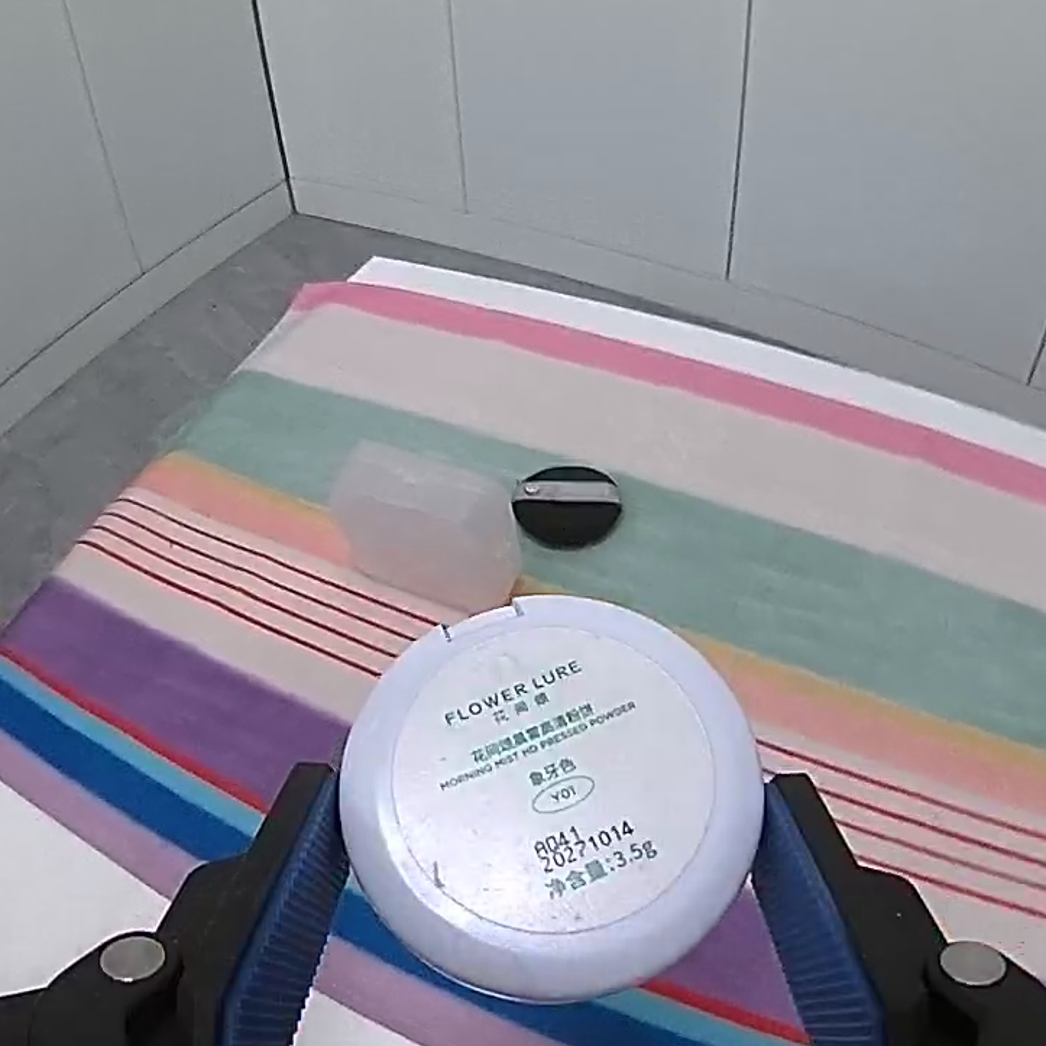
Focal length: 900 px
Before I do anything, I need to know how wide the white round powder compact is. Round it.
0.05 m
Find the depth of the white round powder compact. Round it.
0.11 m
